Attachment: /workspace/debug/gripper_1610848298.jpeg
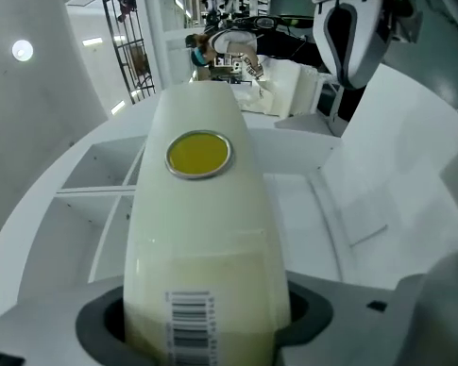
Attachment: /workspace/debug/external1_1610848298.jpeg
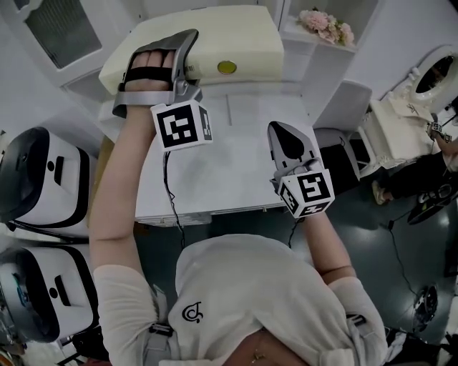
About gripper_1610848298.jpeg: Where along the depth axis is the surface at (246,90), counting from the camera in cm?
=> 159
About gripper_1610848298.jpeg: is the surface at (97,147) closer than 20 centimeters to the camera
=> no
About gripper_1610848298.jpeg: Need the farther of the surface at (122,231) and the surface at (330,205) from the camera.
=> surface at (330,205)
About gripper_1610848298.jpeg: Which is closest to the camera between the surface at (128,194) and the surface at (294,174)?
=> surface at (128,194)
